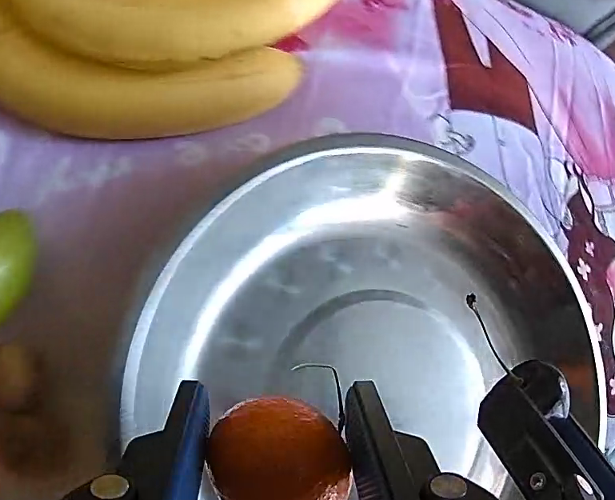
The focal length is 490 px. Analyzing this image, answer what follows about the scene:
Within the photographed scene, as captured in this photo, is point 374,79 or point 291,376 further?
point 374,79

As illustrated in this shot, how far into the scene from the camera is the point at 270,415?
10.7 centimetres

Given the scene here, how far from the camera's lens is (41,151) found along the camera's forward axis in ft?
0.60

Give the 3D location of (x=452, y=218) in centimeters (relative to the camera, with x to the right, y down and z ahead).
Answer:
(7.0, -1.5, 23.0)

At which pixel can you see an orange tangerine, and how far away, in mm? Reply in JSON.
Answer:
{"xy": [280, 468], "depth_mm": 98}

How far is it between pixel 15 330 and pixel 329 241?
135 millimetres

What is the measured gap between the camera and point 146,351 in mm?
150

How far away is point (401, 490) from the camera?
78 mm

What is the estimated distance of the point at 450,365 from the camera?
221 millimetres

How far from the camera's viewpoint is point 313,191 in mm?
200

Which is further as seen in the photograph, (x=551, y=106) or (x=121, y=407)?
(x=551, y=106)

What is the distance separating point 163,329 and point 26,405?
56 millimetres

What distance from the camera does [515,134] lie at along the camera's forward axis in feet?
0.96

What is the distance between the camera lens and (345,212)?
21.6cm

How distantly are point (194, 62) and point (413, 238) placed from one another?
0.13 m

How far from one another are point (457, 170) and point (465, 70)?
122 mm

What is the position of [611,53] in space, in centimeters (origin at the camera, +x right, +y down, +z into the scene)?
(35.9, -23.2, 46.2)

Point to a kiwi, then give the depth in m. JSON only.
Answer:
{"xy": [11, 377], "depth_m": 0.138}

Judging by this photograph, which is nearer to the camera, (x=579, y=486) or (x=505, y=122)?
(x=579, y=486)

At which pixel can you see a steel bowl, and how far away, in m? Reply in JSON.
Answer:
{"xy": [433, 215], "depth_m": 0.230}
